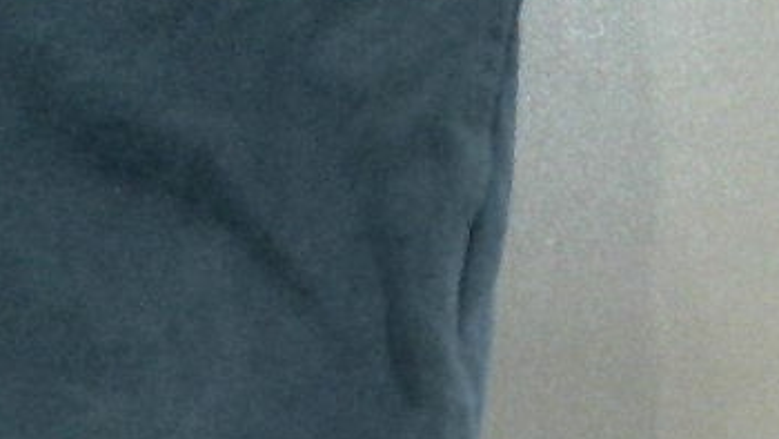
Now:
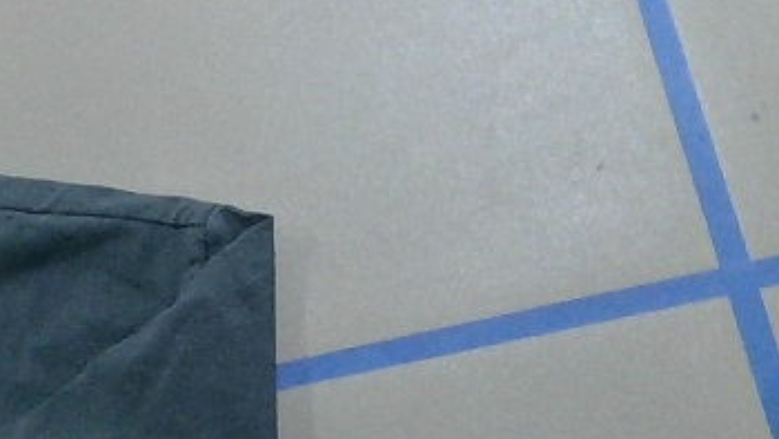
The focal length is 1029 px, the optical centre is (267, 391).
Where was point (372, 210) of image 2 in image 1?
out of view
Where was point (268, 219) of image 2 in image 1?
out of view
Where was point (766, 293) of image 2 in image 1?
out of view
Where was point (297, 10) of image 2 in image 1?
out of view
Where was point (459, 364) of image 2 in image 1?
out of view
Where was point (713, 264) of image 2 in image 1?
out of view
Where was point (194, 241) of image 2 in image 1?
out of view
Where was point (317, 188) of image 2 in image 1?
out of view
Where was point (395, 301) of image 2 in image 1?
out of view
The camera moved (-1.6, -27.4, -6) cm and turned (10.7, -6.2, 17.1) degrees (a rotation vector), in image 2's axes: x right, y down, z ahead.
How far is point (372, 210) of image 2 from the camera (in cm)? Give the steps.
In image 1: out of view, so can't triangulate
Estimated depth ≈ 38.2 cm
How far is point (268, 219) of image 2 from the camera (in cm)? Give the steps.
In image 1: out of view, so can't triangulate
Estimated depth ≈ 38.5 cm
